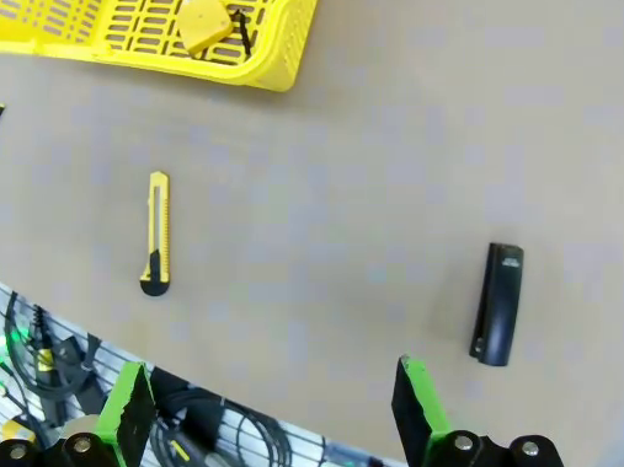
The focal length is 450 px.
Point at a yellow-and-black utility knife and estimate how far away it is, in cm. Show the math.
Location: (154, 282)
Edge pixels: (155, 171), (155, 295)
Span in pixels = 295 - 171 = 124 px
True span ≈ 14.4 cm
Distance from the camera = focal length · true span / span in pixels = 450 · 14.4 / 124 = 52.3 cm
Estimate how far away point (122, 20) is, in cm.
50.8
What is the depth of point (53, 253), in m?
0.563
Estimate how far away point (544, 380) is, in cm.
40.1
